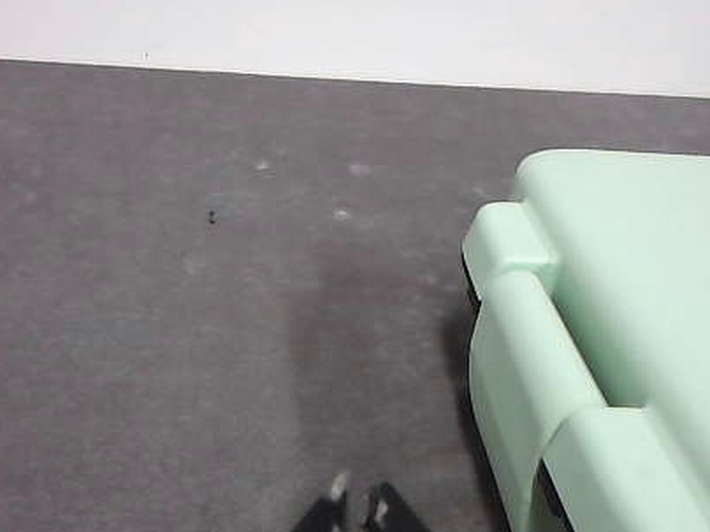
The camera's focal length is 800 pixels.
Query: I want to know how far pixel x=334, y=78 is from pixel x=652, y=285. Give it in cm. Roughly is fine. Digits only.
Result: 50
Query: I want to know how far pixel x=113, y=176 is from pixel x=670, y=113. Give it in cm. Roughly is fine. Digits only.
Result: 47
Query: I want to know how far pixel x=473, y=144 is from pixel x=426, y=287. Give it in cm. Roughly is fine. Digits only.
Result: 21
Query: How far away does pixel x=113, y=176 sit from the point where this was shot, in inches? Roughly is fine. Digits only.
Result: 20
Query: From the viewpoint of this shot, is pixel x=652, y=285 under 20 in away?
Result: Yes
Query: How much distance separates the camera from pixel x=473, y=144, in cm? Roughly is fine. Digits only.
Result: 59
